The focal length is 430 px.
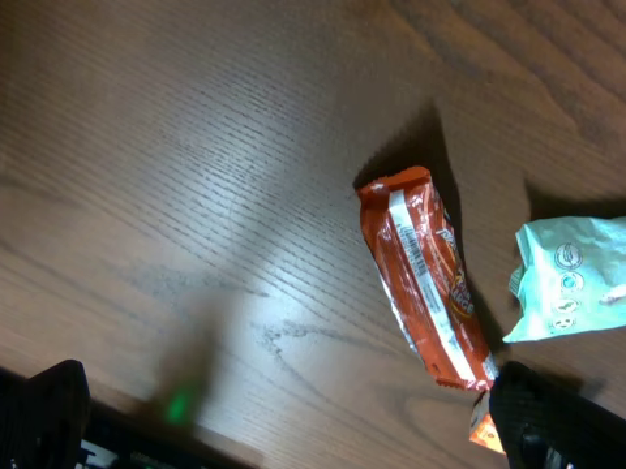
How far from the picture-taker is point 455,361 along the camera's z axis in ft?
0.90

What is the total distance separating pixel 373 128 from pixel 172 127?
0.12 metres

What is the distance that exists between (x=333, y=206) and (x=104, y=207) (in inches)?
6.10

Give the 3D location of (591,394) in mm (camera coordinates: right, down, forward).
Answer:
(201, 116, 316)

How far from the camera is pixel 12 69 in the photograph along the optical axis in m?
0.24

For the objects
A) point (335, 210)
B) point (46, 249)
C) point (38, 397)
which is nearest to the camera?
point (38, 397)

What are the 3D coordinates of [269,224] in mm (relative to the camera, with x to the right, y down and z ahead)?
(-29, -6, 275)

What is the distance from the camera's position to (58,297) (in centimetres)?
32.1

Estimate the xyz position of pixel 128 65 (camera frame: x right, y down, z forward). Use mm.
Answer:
(-106, -97, 236)

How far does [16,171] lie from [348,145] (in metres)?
0.22

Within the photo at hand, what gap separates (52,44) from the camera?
23.4 centimetres

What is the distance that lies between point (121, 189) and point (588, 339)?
1.077 ft

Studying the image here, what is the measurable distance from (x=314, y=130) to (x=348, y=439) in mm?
266

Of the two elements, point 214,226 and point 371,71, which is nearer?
point 371,71

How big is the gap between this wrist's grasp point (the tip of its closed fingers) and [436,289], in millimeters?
175

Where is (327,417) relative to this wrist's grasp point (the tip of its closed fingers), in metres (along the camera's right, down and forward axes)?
(0.019, 0.119, 0.259)

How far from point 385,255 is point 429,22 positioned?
0.12 meters

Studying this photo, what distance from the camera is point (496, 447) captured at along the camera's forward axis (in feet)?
1.02

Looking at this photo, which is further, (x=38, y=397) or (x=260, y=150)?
(x=260, y=150)

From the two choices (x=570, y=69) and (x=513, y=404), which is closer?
(x=513, y=404)

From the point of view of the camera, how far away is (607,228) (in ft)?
0.78

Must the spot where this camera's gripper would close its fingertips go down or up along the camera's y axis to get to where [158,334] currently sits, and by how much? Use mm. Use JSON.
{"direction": "down", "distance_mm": 45}

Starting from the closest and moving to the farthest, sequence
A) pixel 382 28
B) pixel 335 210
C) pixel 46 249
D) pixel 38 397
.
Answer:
1. pixel 38 397
2. pixel 382 28
3. pixel 335 210
4. pixel 46 249

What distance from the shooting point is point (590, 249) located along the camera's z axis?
22.9 centimetres

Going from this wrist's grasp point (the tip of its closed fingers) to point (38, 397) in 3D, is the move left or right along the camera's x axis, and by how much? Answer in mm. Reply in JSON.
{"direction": "left", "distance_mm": 45}

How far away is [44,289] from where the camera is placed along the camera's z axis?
1.046 feet

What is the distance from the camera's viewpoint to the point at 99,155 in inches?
10.36
